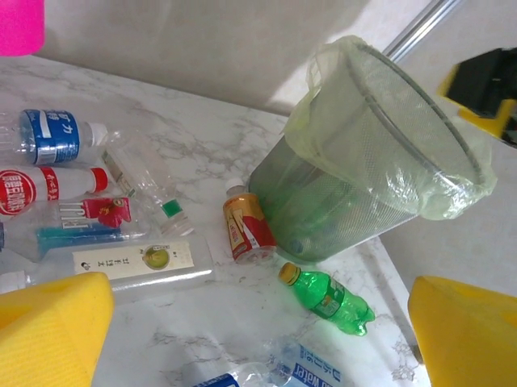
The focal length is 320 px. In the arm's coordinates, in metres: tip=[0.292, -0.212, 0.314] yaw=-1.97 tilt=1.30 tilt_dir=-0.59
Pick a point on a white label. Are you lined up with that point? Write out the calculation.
White label: pixel (119, 262)
Spot straight below the gripper: below the image
Gap right in the image ≈ -0.013 m
Gap up in the image ≈ 0.117 m
Image right, in the arm's axes = (cos(yaw), sin(yaw)) = (cos(-1.97), sin(-1.97)) = (-0.389, -0.921)
Image up, in the arm's axes = (-sin(yaw), cos(yaw)) = (0.921, -0.389)
Move = gap right × image right + gap up × image up = -0.013 × (-0.389, -0.921) + 0.117 × (0.921, -0.389) = (0.113, -0.034) m
New position = tip + move = (0.292, -0.212) + (0.113, -0.034) = (0.405, -0.246) m
Length of the move = √(0.113² + (-0.034)²) = 0.118 m
Lined up (within 0.02 m)? 0.118 ≥ 0.02, so no
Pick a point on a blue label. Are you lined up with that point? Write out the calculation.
Blue label: pixel (54, 126)
Spot straight below the gripper: below the image
Gap right in the image ≈ -0.129 m
Gap up in the image ≈ 0.250 m
Image right, in the arm's axes = (cos(yaw), sin(yaw)) = (cos(-1.97), sin(-1.97)) = (-0.389, -0.921)
Image up, in the arm's axes = (-sin(yaw), cos(yaw)) = (0.921, -0.389)
Move = gap right × image right + gap up × image up = -0.129 × (-0.389, -0.921) + 0.250 × (0.921, -0.389) = (0.280, 0.022) m
New position = tip + move = (0.292, -0.212) + (0.280, 0.022) = (0.572, -0.190) m
Length of the move = √(0.280² + 0.022²) = 0.281 m
Lined up (within 0.02 m)? 0.281 ≥ 0.02, so no
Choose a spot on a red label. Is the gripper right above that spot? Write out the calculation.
Red label: pixel (17, 185)
Spot straight below the gripper: below the image
Gap right in the image ≈ -0.128 m
Gap up in the image ≈ 0.167 m
Image right, in the arm's axes = (cos(yaw), sin(yaw)) = (cos(-1.97), sin(-1.97)) = (-0.389, -0.921)
Image up, in the arm's axes = (-sin(yaw), cos(yaw)) = (0.921, -0.389)
Move = gap right × image right + gap up × image up = -0.128 × (-0.389, -0.921) + 0.167 × (0.921, -0.389) = (0.204, 0.053) m
New position = tip + move = (0.292, -0.212) + (0.204, 0.053) = (0.496, -0.159) m
Length of the move = √(0.204² + 0.053²) = 0.211 m
Lined up (within 0.02 m)? 0.211 ≥ 0.02, so no
